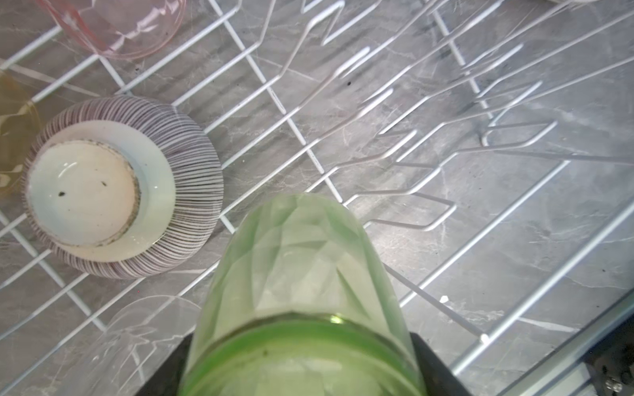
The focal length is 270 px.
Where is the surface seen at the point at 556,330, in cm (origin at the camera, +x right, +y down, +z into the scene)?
(25.7, 13.4, 30.3)

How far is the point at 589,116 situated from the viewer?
0.292 m

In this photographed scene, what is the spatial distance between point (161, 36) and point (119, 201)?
0.114m

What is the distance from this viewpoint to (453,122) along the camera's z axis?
0.839ft

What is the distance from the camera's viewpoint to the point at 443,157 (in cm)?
25.7

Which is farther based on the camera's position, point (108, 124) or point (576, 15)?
point (576, 15)

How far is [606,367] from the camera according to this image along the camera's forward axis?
1.026 ft

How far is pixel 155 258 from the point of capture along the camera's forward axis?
149 mm

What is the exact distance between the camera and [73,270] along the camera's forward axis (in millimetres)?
192

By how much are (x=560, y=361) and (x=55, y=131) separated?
1.584ft

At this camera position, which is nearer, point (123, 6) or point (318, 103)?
point (123, 6)

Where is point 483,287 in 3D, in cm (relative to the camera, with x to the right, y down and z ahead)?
(16.7, 8.5, 27.8)

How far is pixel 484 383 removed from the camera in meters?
0.287

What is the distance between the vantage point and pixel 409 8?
0.783ft

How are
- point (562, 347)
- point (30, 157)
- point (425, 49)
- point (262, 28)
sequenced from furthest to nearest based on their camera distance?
point (562, 347) > point (425, 49) > point (262, 28) > point (30, 157)

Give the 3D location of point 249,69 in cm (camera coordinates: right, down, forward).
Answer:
(-5.4, -9.6, 21.0)

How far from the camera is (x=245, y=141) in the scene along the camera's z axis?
213 mm

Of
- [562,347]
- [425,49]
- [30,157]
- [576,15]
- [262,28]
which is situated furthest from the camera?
[562,347]

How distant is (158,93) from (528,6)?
34.2 cm

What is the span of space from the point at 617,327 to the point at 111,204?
499 millimetres

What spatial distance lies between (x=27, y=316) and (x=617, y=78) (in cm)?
57.7

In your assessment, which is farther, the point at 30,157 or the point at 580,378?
the point at 580,378
